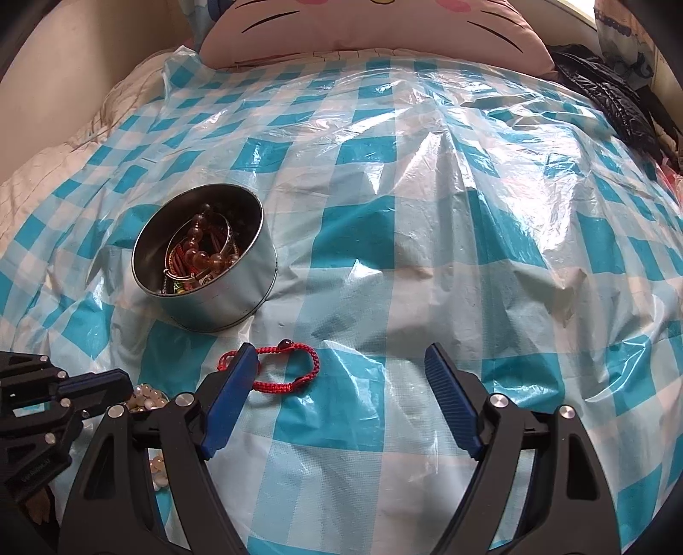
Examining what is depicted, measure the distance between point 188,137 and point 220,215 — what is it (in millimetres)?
289

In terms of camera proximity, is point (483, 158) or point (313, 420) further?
point (483, 158)

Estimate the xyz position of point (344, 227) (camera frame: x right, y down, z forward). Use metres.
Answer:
(0.003, -0.035, 0.179)

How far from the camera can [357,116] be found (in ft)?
0.962

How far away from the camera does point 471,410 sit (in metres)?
0.067

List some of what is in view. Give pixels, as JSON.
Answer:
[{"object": "soft red cord bracelet", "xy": [277, 366]}]

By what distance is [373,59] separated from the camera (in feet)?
1.592

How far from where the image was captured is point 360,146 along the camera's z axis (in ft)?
0.775

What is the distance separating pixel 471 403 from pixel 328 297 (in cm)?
10.6

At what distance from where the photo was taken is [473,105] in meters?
0.346

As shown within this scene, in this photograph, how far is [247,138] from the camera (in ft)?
0.868

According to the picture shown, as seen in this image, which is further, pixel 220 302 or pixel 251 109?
pixel 251 109

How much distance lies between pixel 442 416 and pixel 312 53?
0.865 meters

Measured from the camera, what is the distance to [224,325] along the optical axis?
0.518ft

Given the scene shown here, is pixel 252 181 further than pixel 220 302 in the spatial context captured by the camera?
Yes

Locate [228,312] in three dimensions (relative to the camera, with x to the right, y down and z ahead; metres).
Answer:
(-0.068, 0.021, 0.151)

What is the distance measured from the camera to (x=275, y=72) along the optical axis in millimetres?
530

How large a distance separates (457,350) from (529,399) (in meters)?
0.054
